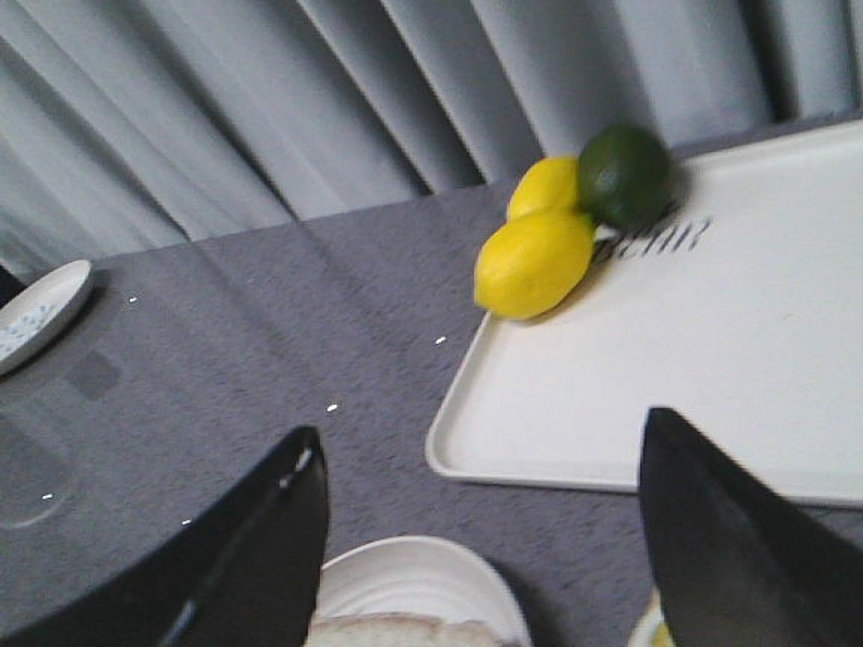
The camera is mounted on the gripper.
Looking down the gripper's axis, the fingertips are behind the tray at (782, 311) by 273 mm.
Seen from the wrist camera, the tray at (782, 311) is offset from the fingertips by 163 mm to the right.
